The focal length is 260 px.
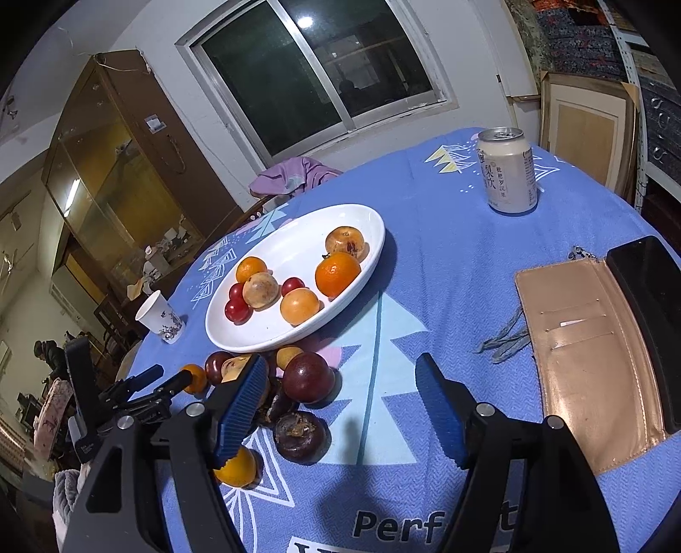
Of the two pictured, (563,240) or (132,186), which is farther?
(132,186)

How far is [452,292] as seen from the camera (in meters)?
0.213

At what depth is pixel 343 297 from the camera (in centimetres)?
21.8

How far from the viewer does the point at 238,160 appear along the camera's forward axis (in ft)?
4.216

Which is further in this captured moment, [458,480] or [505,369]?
[505,369]

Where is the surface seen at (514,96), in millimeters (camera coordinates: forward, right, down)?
(828, 875, -983)

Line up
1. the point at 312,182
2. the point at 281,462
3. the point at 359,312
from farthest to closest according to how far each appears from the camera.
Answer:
the point at 312,182 > the point at 359,312 > the point at 281,462

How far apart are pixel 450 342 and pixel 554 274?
0.355 feet

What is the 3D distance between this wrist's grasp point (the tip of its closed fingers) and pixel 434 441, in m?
0.079

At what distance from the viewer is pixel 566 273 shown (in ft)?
0.506

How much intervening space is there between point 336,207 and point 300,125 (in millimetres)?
1244

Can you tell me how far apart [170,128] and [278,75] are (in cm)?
65.6

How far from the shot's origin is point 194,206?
1145 mm

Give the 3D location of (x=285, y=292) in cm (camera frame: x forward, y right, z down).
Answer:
(28.0, -6.2, 0.2)

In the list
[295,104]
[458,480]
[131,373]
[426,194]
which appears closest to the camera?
[458,480]

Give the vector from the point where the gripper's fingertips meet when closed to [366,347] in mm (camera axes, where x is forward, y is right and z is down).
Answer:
(87, 19, 12)

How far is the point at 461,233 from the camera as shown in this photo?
26.0 centimetres

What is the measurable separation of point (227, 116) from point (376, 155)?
88.8 centimetres

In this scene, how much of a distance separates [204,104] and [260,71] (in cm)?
36.2

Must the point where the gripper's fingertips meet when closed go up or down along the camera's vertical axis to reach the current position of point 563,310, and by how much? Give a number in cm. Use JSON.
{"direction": "up", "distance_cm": 2.2}

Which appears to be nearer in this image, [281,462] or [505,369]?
[505,369]

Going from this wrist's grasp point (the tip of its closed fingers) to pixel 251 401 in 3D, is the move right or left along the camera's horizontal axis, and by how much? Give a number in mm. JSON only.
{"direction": "left", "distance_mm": 37}

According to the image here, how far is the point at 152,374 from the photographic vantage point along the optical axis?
0.269 metres

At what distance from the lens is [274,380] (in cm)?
20.7

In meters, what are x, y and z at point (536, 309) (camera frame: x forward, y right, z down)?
(0.153, 0.142, 0.014)

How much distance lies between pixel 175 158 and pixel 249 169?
44.5 cm

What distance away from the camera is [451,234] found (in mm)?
267
